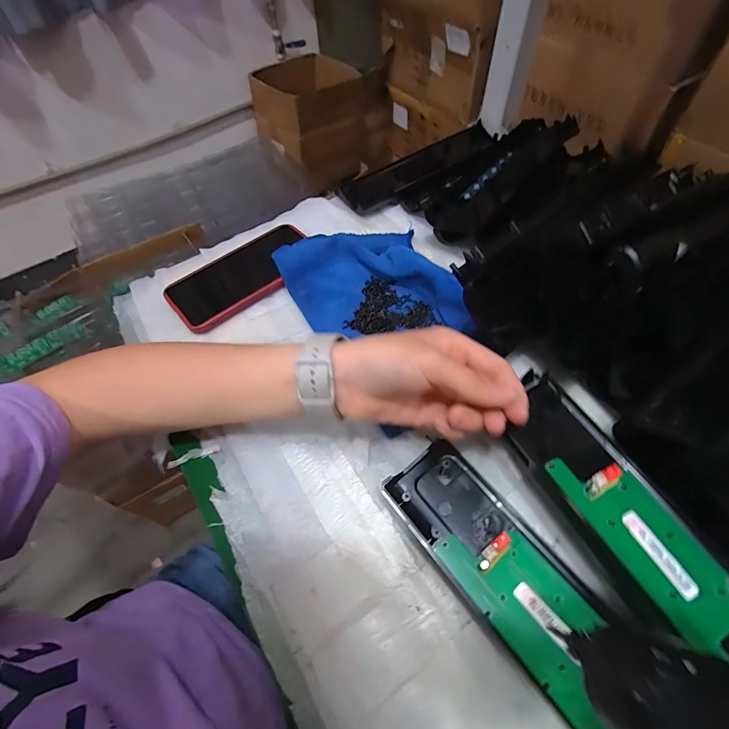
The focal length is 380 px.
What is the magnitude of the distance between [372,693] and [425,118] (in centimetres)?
177.8

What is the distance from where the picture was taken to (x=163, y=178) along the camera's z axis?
1.266 metres

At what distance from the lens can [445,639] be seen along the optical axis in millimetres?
241

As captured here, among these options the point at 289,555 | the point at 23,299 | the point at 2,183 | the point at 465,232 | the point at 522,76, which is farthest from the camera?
the point at 2,183

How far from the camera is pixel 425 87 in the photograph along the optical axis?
1.509 m

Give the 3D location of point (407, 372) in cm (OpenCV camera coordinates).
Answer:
(2.6, 0.5, 23.4)

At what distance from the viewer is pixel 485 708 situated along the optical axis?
0.223 metres

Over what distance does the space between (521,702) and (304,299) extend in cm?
35.3

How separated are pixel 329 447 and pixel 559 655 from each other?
0.197 metres

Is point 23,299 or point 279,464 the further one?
point 23,299

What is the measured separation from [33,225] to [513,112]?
156.6 cm

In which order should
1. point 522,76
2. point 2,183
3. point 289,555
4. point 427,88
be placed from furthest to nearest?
point 427,88 → point 2,183 → point 522,76 → point 289,555

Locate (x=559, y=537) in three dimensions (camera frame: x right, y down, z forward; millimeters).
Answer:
(139, 123, 272)

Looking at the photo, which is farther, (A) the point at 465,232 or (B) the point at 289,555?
(A) the point at 465,232

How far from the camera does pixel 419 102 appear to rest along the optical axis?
4.965 feet

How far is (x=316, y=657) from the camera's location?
0.240m

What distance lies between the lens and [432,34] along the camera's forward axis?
1303 mm

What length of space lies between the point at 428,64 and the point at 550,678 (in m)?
1.751

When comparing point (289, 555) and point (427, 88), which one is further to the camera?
point (427, 88)

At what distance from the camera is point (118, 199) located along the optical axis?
49.42 inches

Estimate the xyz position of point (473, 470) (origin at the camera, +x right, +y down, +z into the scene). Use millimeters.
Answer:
(85, 82, 296)

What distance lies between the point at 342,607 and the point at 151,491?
802mm

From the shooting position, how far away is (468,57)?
127.8 cm
